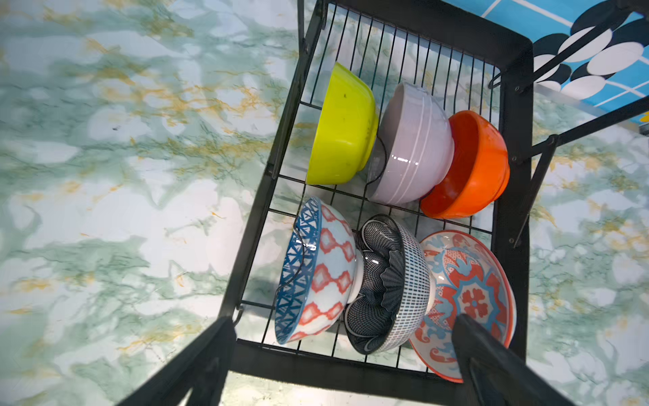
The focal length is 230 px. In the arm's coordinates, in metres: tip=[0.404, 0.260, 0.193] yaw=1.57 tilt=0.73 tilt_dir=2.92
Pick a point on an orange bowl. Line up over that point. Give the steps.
Orange bowl: at (474, 183)
Spot straight below the gripper: (320, 301)
Error right in the image ≈ 0.136 m
Error up in the image ≈ 0.090 m
Image right, in the arm's axes = (cos(yaw), sin(yaw)) = (cos(1.57), sin(1.57)) = (0.001, 1.000)
Image up, in the arm's axes = (-sin(yaw), cos(yaw)) = (-1.000, 0.001)
Move = error right · image right + error up · image up = 0.136 · (0.001, 1.000) + 0.090 · (-1.000, 0.001) = (-0.090, 0.136) m
Target = tip + move = (0.404, 0.260) + (-0.090, 0.136) = (0.314, 0.396) m
Distance to move = √((-0.090)² + 0.136²) = 0.163 m
Lined up before moving (within 0.02 m)? 0.163 ≥ 0.02, so no
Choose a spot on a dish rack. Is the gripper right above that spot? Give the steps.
Dish rack: at (429, 27)
Spot straight below the gripper: (320, 301)
Error right in the image ≈ 0.148 m
Error up in the image ≈ 0.320 m
Image right, in the arm's axes = (cos(yaw), sin(yaw)) = (cos(1.57), sin(1.57)) = (0.001, 1.000)
Image up, in the arm's axes = (-sin(yaw), cos(yaw)) = (-1.000, 0.001)
Move = error right · image right + error up · image up = 0.148 · (0.001, 1.000) + 0.320 · (-1.000, 0.001) = (-0.320, 0.148) m
Target = tip + move = (0.404, 0.260) + (-0.320, 0.148) = (0.084, 0.408) m
Distance to move = √((-0.320)² + 0.148²) = 0.353 m
Lined up (within 0.02 m)? 0.353 ≥ 0.02, so no
